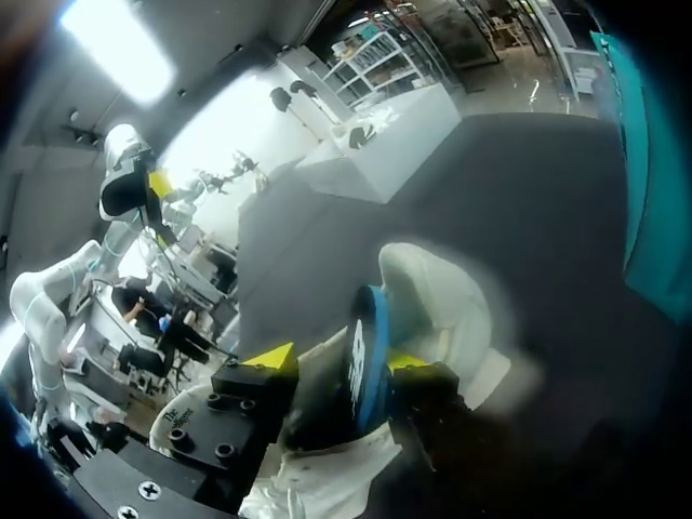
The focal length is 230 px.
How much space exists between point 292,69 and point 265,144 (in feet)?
6.13

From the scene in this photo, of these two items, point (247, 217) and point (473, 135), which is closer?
point (473, 135)

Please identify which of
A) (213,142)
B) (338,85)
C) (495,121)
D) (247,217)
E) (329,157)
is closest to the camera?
(495,121)

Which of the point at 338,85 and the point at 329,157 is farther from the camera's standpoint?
the point at 338,85

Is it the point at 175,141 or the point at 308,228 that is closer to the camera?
the point at 308,228

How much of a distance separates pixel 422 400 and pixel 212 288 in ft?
7.18

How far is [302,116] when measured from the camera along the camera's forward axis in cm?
394.5

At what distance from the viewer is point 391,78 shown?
2668 mm

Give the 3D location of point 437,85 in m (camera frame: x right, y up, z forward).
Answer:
(0.196, 0.352, 0.322)

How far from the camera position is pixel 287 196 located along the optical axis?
931mm

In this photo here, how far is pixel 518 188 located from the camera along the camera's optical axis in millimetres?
195

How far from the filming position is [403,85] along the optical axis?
9.045 ft

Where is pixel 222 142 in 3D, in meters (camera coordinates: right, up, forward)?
(-2.224, 2.286, 3.504)

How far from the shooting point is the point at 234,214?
4.12m

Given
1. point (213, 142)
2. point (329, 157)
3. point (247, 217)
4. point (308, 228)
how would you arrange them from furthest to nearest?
point (213, 142) > point (247, 217) > point (329, 157) > point (308, 228)

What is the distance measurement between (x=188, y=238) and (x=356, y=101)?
438.9 centimetres

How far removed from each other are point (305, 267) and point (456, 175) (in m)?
0.30

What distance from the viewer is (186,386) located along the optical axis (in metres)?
2.41

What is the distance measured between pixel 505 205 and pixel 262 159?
14.917 feet

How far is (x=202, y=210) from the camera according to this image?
3.82 meters

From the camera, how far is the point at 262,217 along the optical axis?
3.388 feet

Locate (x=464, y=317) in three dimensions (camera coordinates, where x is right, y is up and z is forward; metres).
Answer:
(0.062, -0.027, 0.098)

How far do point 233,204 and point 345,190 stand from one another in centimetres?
426.6
